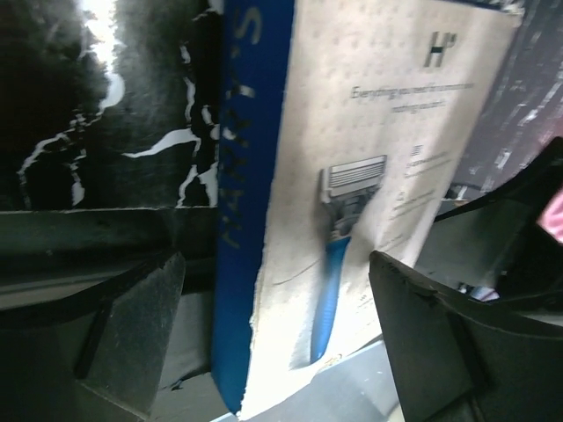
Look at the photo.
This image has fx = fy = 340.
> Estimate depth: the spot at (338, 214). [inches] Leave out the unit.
4.7
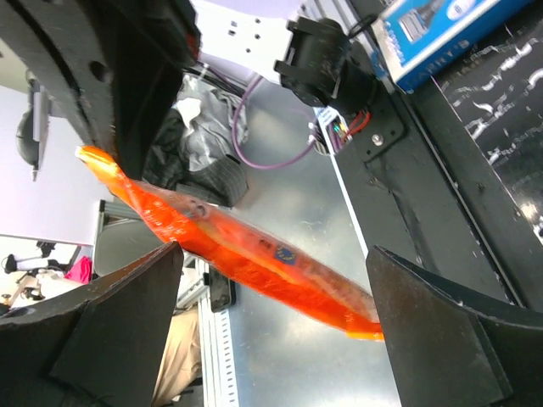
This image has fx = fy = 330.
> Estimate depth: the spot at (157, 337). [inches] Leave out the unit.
4.6
